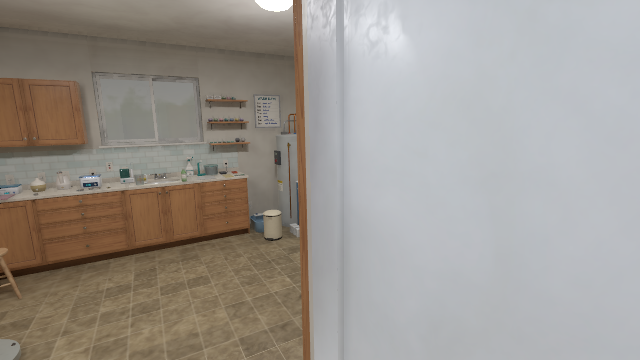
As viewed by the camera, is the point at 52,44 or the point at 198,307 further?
the point at 52,44

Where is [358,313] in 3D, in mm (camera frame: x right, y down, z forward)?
(76, 263, 603)

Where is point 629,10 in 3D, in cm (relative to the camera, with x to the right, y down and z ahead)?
(23.5, -12.9, 23.3)

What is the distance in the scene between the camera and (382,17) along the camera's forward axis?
46.2 cm

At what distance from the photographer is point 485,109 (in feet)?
1.110

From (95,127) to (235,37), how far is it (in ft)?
6.639

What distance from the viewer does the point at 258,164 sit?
481.1cm

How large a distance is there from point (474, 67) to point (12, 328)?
356.4 centimetres

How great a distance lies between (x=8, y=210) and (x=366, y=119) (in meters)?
4.129

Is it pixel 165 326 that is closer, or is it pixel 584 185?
pixel 584 185

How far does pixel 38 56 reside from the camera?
338.1 centimetres

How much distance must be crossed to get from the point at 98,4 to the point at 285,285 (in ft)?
9.943

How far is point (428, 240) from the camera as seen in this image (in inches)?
16.86

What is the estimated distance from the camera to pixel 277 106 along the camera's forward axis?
481.5 centimetres

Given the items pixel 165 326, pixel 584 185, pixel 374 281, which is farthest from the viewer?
pixel 165 326

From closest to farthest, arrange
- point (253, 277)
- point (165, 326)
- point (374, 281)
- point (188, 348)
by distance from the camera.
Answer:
point (374, 281) → point (188, 348) → point (165, 326) → point (253, 277)

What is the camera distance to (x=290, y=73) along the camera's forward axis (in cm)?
484.8

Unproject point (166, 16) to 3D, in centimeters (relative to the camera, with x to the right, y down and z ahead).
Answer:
(-149.6, -159.3, 298.5)

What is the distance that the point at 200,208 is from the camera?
157.94 inches

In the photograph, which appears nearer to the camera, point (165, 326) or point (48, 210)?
point (165, 326)

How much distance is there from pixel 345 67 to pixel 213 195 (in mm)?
3797

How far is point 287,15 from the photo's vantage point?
118.56 inches

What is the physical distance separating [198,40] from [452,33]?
4173 mm
